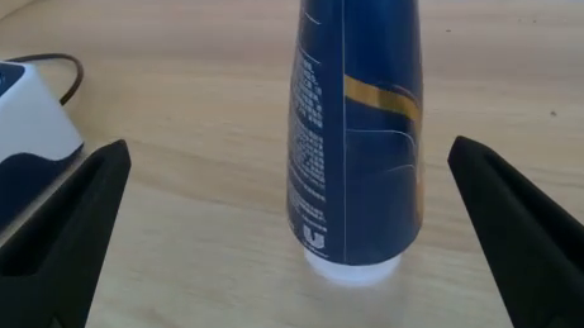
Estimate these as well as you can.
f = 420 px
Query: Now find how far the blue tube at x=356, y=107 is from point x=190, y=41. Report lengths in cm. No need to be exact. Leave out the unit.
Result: 32
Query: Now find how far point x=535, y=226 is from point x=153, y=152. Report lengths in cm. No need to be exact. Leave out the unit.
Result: 23
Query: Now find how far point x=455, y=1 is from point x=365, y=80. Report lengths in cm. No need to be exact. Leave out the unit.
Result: 32
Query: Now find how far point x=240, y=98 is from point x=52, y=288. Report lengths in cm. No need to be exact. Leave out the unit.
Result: 25
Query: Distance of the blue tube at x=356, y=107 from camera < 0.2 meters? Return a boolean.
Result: True
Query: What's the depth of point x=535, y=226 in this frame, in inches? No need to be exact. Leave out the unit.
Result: 4
